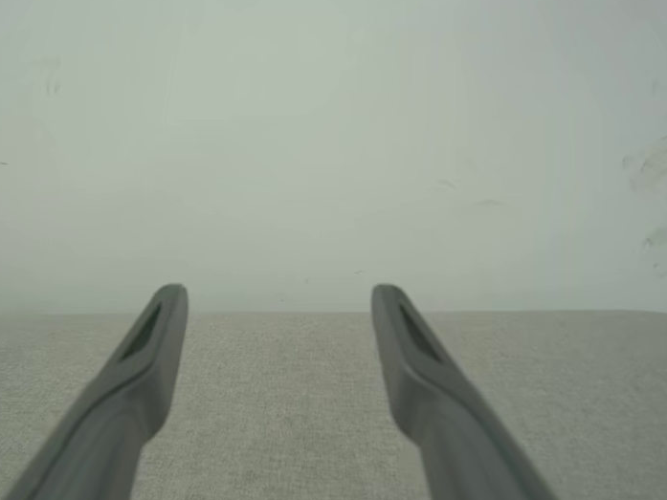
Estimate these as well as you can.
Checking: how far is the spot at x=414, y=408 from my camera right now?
3.2 inches

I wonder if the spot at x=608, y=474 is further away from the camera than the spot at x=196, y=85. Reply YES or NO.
NO

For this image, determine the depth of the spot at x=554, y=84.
22.0 inches

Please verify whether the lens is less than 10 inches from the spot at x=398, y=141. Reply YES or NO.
NO

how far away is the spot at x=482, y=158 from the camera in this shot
23.2 inches

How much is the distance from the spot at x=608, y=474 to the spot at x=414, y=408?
10.5 inches

